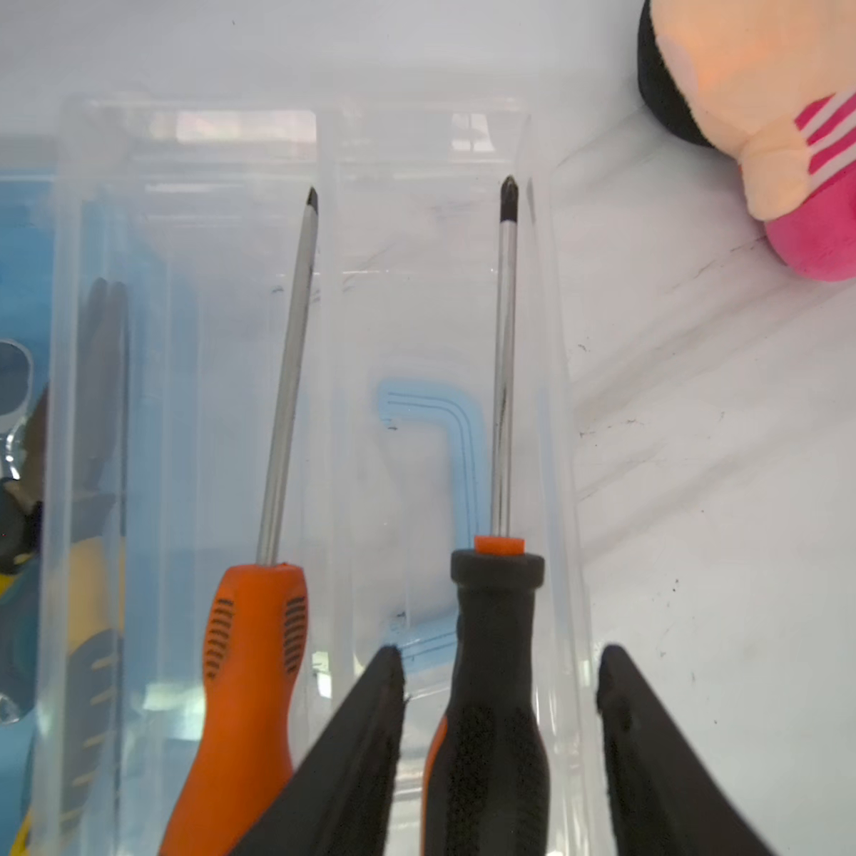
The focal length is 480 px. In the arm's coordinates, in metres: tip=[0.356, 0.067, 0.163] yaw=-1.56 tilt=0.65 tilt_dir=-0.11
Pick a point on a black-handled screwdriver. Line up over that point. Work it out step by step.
Black-handled screwdriver: at (494, 607)
Spot straight below the gripper: (483, 645)
Error right in the image ≈ 0.003 m
Error up in the image ≈ 0.008 m
Image right, in the arm's axes = (cos(yaw), sin(yaw)) = (cos(-1.56), sin(-1.56)) = (0.011, -1.000)
Image up, in the arm's axes = (-sin(yaw), cos(yaw)) = (1.000, 0.011)
Move = error right · image right + error up · image up = 0.003 · (0.011, -1.000) + 0.008 · (1.000, 0.011) = (0.008, -0.003) m
Goal = tip + move = (0.356, 0.067) + (0.008, -0.003) = (0.364, 0.064) m
Distance to move = √(0.008² + (-0.003)²) = 0.009 m
Lined up before the move (within 0.02 m)? 0.009 < 0.02, so yes
